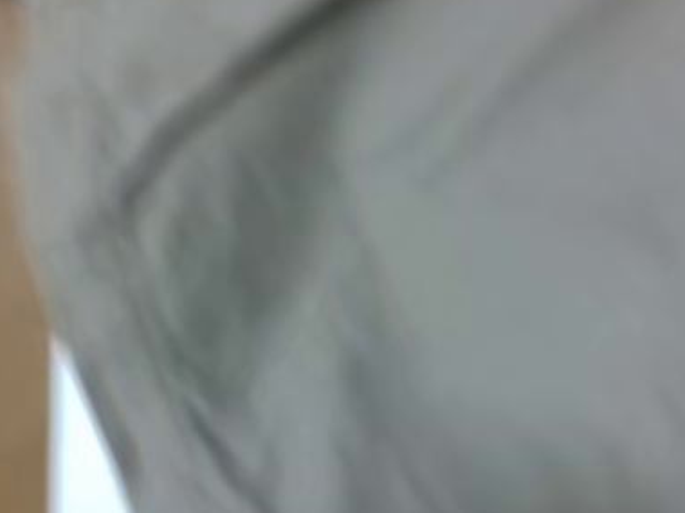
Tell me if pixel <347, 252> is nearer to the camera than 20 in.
yes
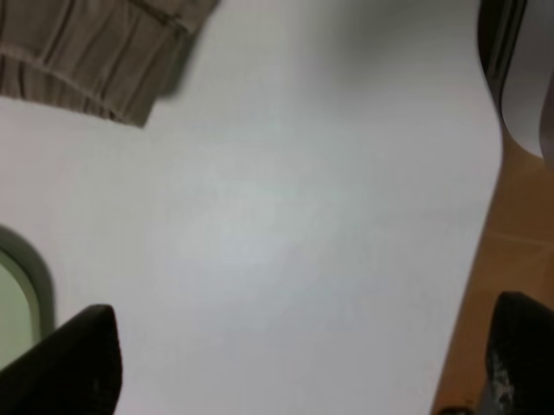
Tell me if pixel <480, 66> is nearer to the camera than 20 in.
yes
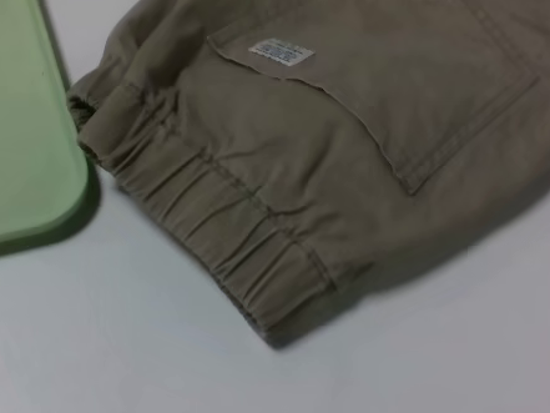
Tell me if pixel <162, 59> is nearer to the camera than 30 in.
yes
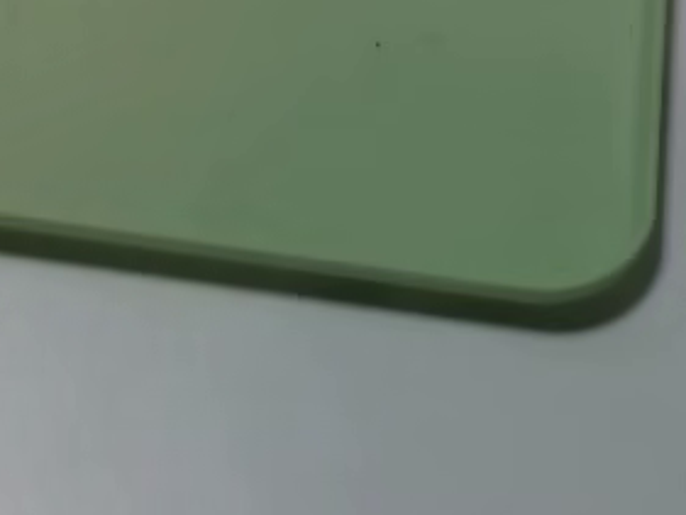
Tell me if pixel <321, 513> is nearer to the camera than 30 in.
yes
